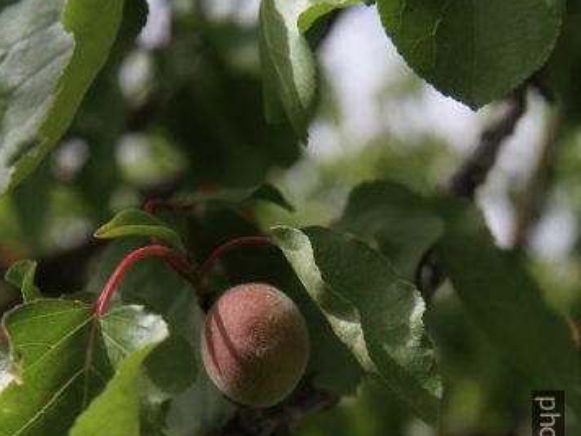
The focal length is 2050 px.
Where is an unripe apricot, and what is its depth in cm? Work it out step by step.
Location: (255, 345)
Edge pixels: (248, 284), (261, 407)
Apparent size = sqrt((261 - 248)^2 + (407 - 284)^2) = 124 px
True size: about 2.7 cm
Depth = focal length * true size / apparent size = 2050 * 2.7 / 124 = 44.6 cm
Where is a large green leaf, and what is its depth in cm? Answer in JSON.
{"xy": [302, 0], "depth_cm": 44.7}
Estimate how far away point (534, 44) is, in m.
0.439
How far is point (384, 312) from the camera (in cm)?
44.3
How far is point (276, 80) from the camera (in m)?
0.453
